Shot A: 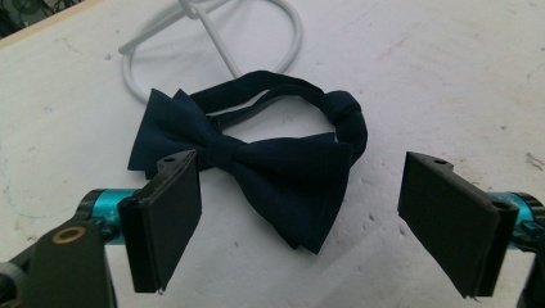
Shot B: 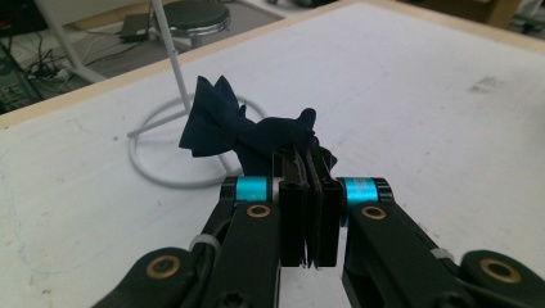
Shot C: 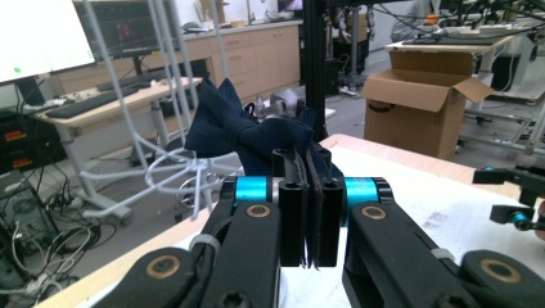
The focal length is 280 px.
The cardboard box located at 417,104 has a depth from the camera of 1595 mm.
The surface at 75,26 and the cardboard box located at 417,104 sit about 1878 mm from each other.
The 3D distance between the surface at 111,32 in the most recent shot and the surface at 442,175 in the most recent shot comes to 1773 mm.
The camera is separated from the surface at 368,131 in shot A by 154 mm.
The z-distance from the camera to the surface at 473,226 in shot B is 205 mm.
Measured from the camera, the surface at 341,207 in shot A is 134 mm away.
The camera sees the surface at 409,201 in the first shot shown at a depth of 95 mm.
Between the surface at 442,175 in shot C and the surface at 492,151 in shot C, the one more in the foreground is the surface at 442,175 in shot C.
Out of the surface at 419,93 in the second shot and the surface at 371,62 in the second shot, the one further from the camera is the surface at 371,62 in the second shot.
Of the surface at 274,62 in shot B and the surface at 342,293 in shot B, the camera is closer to the surface at 342,293 in shot B.
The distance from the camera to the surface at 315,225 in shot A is 121 mm.
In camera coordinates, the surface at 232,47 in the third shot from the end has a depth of 209 mm.
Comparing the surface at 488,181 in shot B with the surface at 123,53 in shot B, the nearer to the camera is the surface at 488,181 in shot B.
